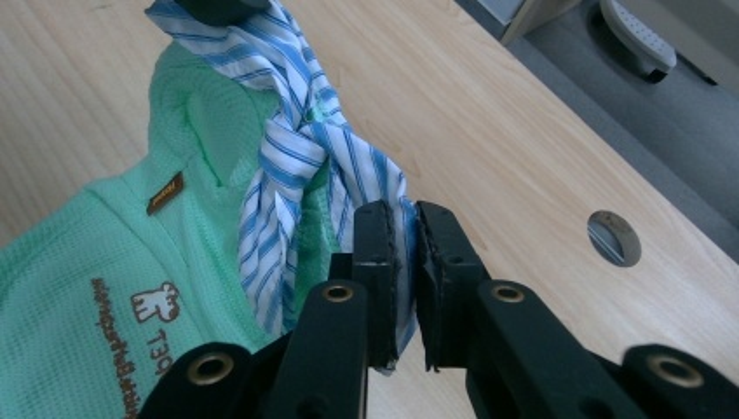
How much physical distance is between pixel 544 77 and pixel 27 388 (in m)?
1.370

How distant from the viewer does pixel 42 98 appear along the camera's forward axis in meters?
0.236

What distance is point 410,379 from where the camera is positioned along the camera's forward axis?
213 millimetres

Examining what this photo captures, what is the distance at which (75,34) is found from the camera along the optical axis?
263 millimetres

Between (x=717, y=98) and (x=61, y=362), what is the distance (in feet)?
6.370

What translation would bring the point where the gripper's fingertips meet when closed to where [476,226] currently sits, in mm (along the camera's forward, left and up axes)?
(157, -68, -3)

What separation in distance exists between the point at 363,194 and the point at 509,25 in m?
1.354

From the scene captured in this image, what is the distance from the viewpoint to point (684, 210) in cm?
107.5

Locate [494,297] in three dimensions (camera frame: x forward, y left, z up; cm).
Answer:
(7.0, -2.3, -1.6)

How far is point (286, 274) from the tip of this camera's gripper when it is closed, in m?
0.034

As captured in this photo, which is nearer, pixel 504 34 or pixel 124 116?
pixel 124 116

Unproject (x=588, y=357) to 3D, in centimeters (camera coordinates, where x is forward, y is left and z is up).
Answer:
(5.6, -3.3, -2.2)

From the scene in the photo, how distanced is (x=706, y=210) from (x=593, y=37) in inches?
28.36

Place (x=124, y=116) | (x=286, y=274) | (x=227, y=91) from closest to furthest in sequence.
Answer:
(x=286, y=274) < (x=227, y=91) < (x=124, y=116)

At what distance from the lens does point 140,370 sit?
0.183 m

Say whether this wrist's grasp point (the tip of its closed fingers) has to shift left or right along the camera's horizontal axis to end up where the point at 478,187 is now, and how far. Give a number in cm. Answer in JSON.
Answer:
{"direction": "right", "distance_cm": 7.4}

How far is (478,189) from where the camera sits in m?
0.284

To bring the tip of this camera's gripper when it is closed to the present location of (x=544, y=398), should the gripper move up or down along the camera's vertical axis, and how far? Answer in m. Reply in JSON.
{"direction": "down", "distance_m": 0.016}

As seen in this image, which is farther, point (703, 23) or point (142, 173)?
point (703, 23)

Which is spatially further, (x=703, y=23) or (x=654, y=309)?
(x=703, y=23)

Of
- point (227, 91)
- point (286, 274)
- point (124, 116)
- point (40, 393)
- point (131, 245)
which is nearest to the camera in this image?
point (286, 274)

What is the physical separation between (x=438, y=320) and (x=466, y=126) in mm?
259

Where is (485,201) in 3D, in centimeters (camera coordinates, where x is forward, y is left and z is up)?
(28.1, -8.7, 0.7)

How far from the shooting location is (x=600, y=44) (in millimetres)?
1379

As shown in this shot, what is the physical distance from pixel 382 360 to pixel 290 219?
42mm

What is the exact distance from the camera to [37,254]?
195mm

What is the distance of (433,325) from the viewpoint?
7.9 cm
